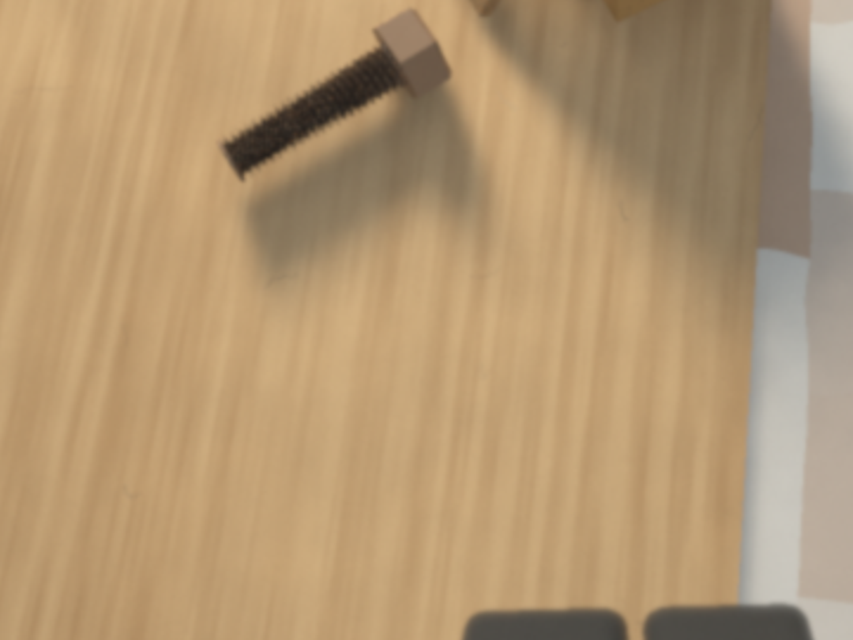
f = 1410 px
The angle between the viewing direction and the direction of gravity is 18°.
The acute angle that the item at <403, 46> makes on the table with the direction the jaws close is 32°.
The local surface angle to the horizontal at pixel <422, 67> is 60°.
